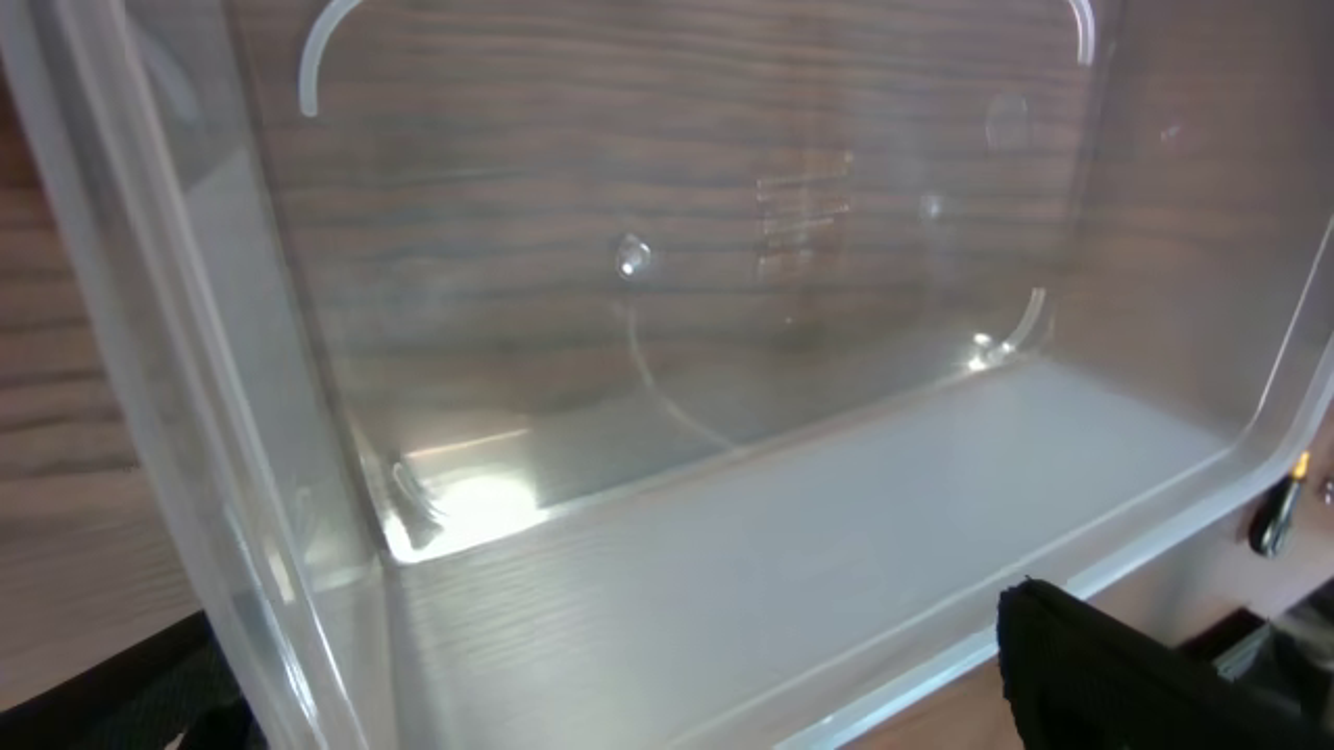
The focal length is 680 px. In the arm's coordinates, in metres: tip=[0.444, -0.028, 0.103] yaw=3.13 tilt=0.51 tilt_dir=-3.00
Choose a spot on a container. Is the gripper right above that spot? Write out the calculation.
Container: pixel (682, 332)
Going straight down, the gripper lands at: (466, 360)
Offset right in the image ≈ 0.069 m
Offset up in the image ≈ -0.001 m
Image right, in the arm's axes = (cos(yaw), sin(yaw)) = (cos(3.13), sin(3.13)) = (-1.000, 0.012)
Image up, in the arm's axes = (-sin(yaw), cos(yaw)) = (-0.012, -1.000)
Move = offset right × image right + offset up × image up = 0.069 × (-1.000, 0.012) + (-0.001) × (-0.012, -1.000) = (-0.069, 0.002) m
Goal = tip + move = (0.444, -0.028) + (-0.069, 0.002) = (0.375, -0.026) m
Length of the move = √((-0.069)² + 0.002²) = 0.069 m
Lined up (within 0.02 m)? 0.069 ≥ 0.02, so no
